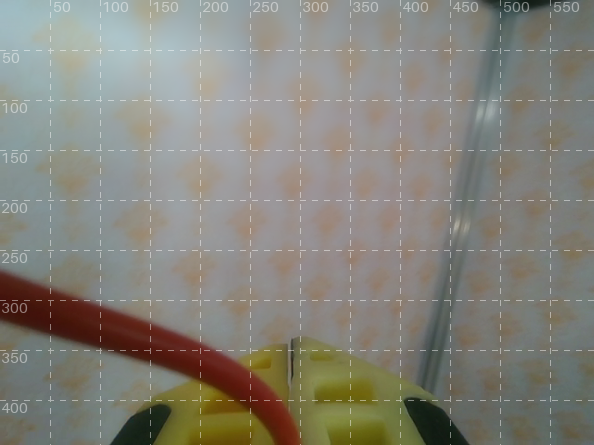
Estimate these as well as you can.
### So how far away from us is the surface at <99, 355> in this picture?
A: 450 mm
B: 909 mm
A

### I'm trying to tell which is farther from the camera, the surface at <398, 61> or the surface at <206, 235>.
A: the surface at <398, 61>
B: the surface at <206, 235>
A

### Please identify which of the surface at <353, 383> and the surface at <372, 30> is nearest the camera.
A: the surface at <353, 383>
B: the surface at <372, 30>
A

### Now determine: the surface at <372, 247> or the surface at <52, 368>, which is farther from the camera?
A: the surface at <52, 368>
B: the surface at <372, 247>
B

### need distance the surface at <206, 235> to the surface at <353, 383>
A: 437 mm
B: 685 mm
A

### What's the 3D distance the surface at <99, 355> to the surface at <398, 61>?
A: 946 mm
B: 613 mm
B

